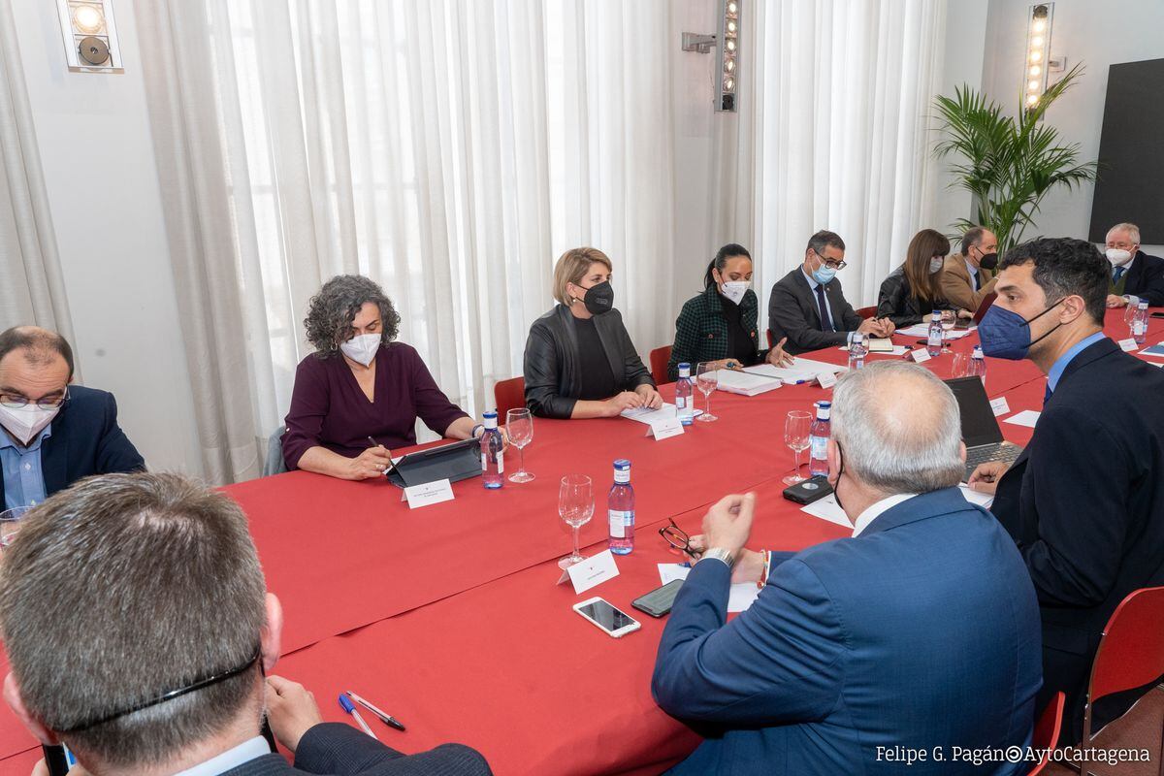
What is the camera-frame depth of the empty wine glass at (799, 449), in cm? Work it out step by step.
Edge pixels: (799, 410), (793, 483)
Actual span parallel to the image plane ~ 25.0 cm
Apparent span = sqrt((799 - 793)**2 + (483 - 410)**2) = 73 px
Focal length ~ 750 px
Distance from the camera = focal length * actual span / apparent span = 750 * 25.0 / 73 = 256.8 cm
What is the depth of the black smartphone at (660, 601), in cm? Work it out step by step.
Edge pixels: (632, 607), (683, 580)
Actual span parallel to the image plane ~ 13.2 cm
Apparent span = sqrt((683 - 632)**2 + (607 - 580)**2) = 58 px
Distance from the camera = focal length * actual span / apparent span = 750 * 13.2 / 58 = 170.7 cm
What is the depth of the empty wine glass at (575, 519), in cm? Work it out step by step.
Edge pixels: (575, 474), (575, 563)
Actual span parallel to the image plane ~ 22.1 cm
Apparent span = 563 - 474 = 89 px
Distance from the camera = focal length * actual span / apparent span = 750 * 22.1 / 89 = 186.2 cm
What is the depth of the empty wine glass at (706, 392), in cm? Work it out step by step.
Edge pixels: (707, 361), (705, 422)
Actual span parallel to the image plane ~ 25.3 cm
Apparent span = sqrt((707 - 705)**2 + (422 - 361)**2) = 61 px
Distance from the camera = focal length * actual span / apparent span = 750 * 25.3 / 61 = 311.1 cm
